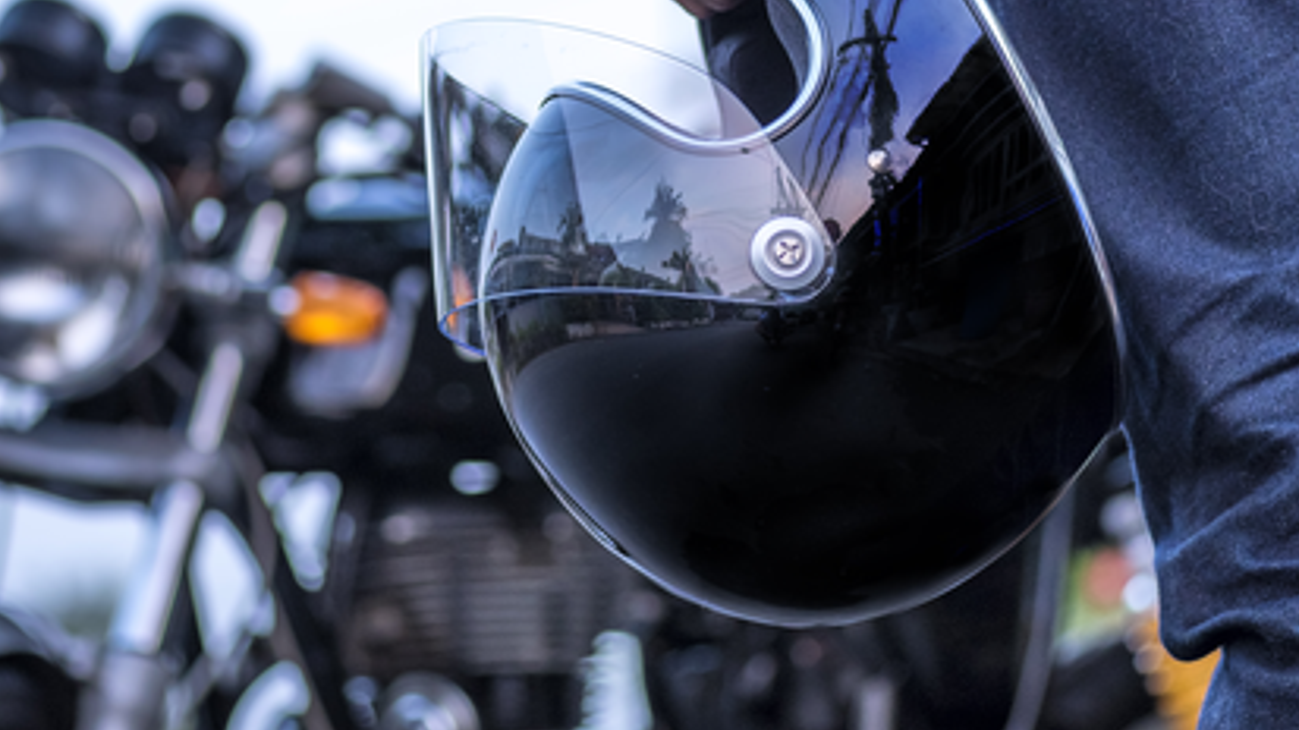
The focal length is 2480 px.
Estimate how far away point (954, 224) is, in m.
1.03
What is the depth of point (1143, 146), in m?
1.06
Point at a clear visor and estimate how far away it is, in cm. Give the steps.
Location: (602, 177)
Endpoints: (426, 127), (828, 243)
Apparent size = √((828 - 426)² + (243 - 127)²) = 418 px
Real size ≈ 18.1 cm
Depth = focal length · real size / apparent size = 2480 · 18.1 / 418 = 107.4 cm
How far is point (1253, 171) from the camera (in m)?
1.04
